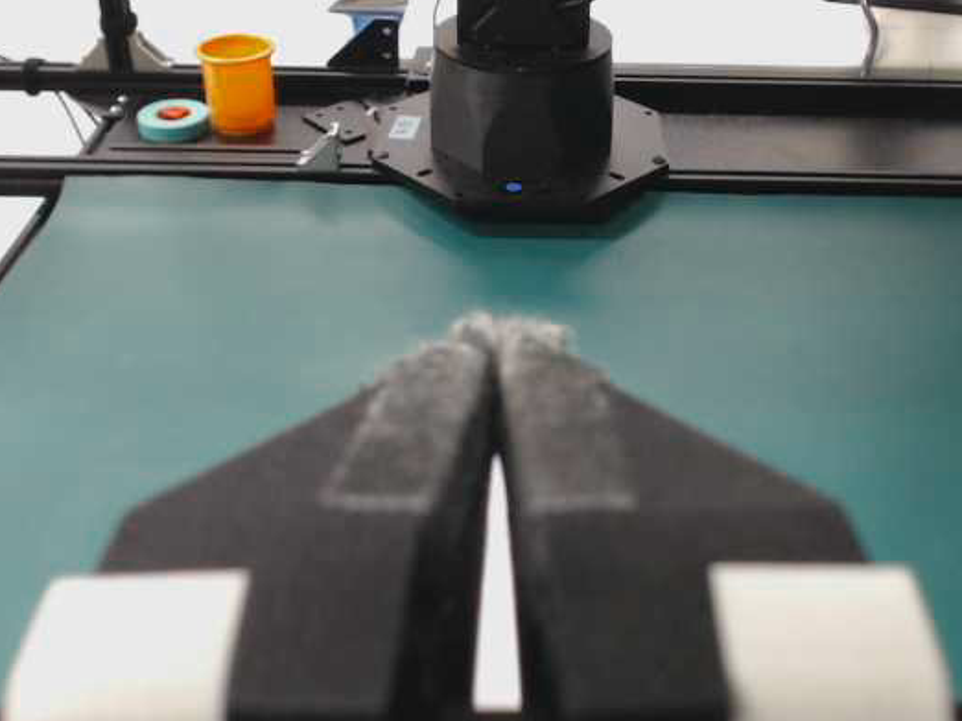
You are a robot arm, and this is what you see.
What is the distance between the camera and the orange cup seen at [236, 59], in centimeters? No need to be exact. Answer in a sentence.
The distance from the camera to the orange cup seen at [236, 59] is 87 centimeters.
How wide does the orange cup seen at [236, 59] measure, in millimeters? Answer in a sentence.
The estimated width of the orange cup seen at [236, 59] is 50 millimeters.
